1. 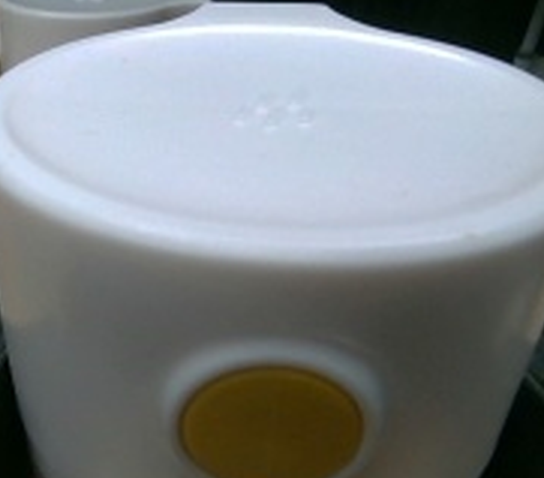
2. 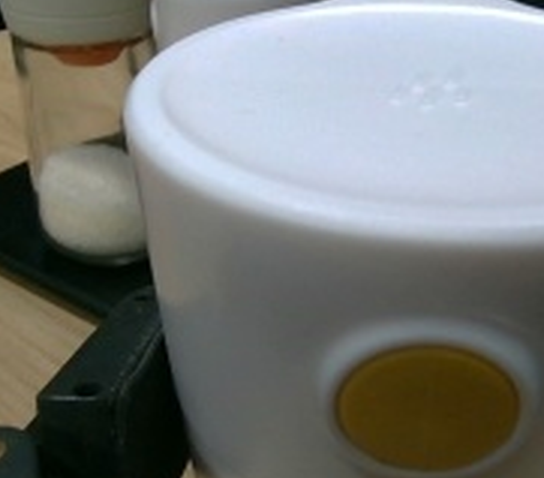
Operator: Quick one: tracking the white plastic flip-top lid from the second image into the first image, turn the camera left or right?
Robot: Left
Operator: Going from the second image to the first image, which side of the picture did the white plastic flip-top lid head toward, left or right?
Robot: Left
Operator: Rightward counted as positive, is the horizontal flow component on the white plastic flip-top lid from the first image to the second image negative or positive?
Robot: Positive
